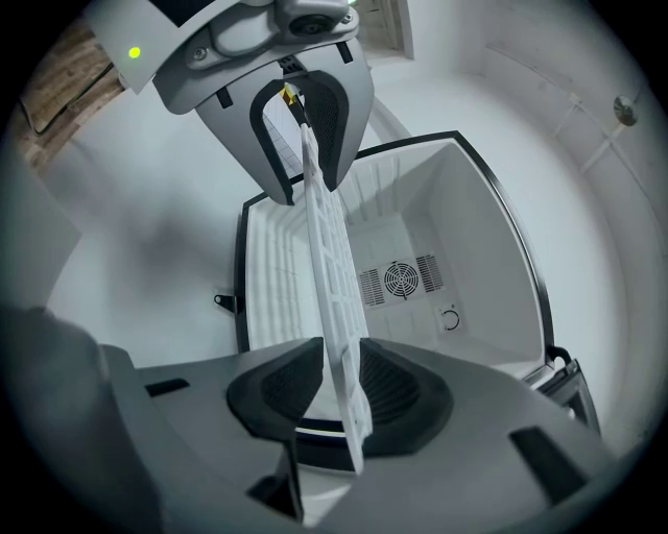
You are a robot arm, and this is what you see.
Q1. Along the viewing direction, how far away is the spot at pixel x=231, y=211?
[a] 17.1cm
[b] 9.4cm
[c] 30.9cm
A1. [c] 30.9cm

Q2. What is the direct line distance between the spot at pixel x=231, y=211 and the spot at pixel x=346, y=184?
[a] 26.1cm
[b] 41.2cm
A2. [a] 26.1cm

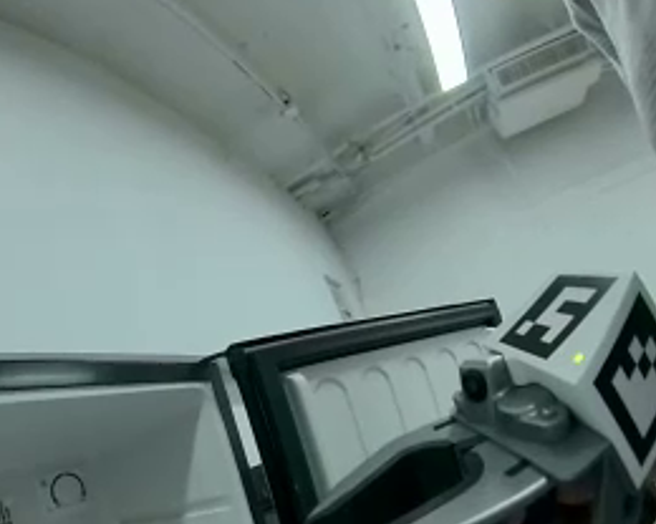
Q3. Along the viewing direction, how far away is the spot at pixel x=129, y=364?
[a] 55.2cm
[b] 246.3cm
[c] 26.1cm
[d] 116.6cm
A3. [c] 26.1cm

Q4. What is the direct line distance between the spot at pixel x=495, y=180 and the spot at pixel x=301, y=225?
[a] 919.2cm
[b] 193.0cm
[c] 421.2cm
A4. [b] 193.0cm

